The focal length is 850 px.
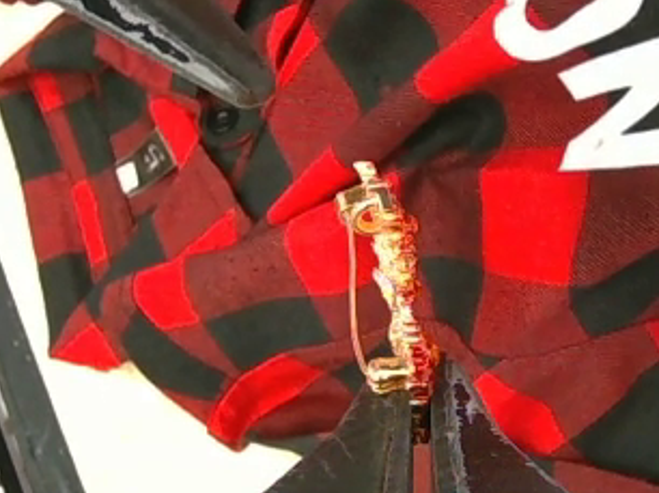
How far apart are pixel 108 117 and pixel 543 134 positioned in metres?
0.22

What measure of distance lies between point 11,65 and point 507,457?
13.40 inches

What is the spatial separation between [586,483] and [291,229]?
117mm

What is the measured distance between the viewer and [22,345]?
0.40 metres

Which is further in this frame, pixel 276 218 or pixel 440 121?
pixel 276 218

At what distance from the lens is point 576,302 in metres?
0.22

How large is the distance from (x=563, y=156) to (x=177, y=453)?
8.13 inches

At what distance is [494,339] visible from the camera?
236mm

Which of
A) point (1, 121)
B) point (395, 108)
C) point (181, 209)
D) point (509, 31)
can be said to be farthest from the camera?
point (1, 121)

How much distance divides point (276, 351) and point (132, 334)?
48mm

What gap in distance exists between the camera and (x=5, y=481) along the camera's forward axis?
39.1cm

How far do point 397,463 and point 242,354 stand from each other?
0.671ft

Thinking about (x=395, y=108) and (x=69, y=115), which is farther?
(x=69, y=115)

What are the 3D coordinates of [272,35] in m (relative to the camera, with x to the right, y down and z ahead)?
(-0.020, -0.076, 0.311)

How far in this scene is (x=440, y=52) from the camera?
223mm

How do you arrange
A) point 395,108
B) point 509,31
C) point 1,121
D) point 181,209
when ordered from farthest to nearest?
point 1,121 → point 181,209 → point 395,108 → point 509,31

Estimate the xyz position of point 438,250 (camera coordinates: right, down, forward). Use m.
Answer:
(0.035, 0.001, 0.268)

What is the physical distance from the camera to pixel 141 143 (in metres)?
0.37

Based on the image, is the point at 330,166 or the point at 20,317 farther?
the point at 20,317

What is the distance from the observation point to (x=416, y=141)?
9.73 inches

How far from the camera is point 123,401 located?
1.193 feet

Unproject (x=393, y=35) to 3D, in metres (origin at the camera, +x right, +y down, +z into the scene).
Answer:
(0.020, -0.064, 0.257)

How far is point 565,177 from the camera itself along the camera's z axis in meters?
0.21
